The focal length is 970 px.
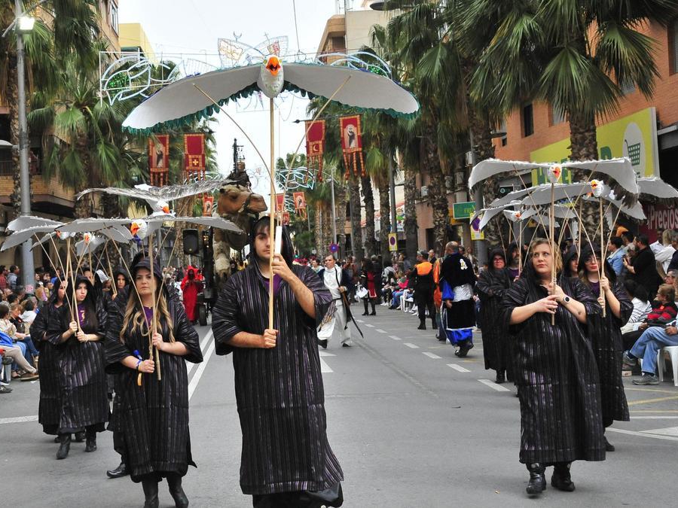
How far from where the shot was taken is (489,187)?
2547 cm

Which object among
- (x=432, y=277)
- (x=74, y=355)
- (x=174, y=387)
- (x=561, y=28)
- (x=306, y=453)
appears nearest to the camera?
(x=306, y=453)

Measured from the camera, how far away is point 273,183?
511 cm

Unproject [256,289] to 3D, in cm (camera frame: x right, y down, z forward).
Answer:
(-46, 20, 542)

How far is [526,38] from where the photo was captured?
62.4ft

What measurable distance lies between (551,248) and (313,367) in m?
2.14

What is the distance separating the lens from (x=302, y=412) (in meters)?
5.37

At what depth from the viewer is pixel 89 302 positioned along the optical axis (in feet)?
29.7

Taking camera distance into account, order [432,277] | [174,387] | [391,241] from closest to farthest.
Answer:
1. [174,387]
2. [432,277]
3. [391,241]

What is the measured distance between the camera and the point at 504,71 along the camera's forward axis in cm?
1949

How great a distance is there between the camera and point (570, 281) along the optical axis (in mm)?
6980

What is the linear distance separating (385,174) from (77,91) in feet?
49.6

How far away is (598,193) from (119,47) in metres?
60.3

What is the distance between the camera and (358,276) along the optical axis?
37.7 metres

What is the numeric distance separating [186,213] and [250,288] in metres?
6.91

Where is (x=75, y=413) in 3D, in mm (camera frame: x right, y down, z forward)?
(-2363, 1434, 8636)

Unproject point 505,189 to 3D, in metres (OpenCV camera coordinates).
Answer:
(6.16, -2.39, 35.96)

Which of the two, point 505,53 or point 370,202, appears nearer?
point 505,53

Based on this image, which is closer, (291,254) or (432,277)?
(291,254)

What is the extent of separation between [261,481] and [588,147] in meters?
15.0

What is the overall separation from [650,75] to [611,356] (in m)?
12.1

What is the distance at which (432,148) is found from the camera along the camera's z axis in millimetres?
32093

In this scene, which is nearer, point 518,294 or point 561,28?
point 518,294
